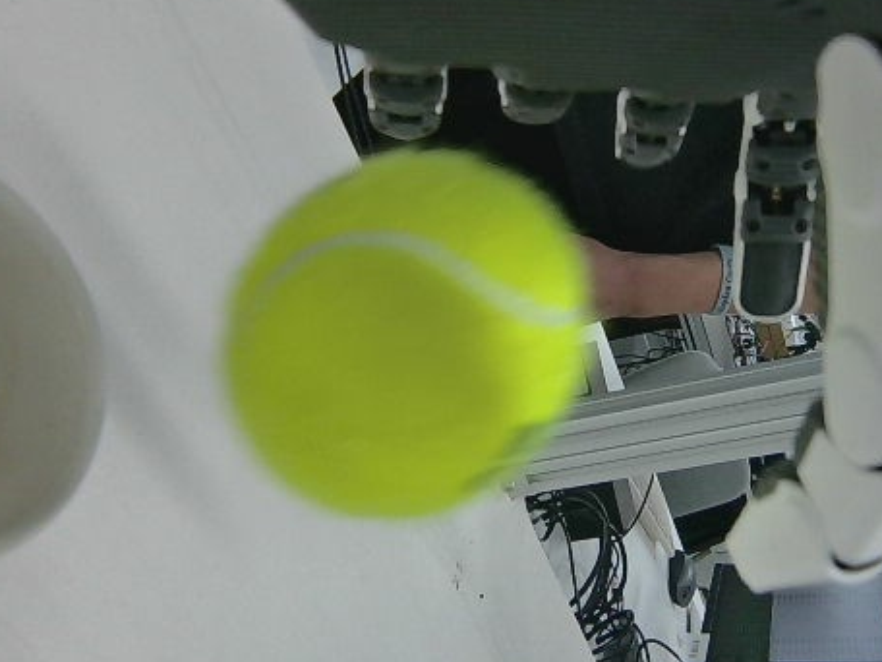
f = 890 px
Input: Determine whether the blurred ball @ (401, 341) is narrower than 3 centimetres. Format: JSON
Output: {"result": false}
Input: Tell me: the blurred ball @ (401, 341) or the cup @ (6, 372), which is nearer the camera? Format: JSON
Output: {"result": "blurred ball"}
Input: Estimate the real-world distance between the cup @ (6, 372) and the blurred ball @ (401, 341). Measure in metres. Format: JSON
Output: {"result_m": 0.178}
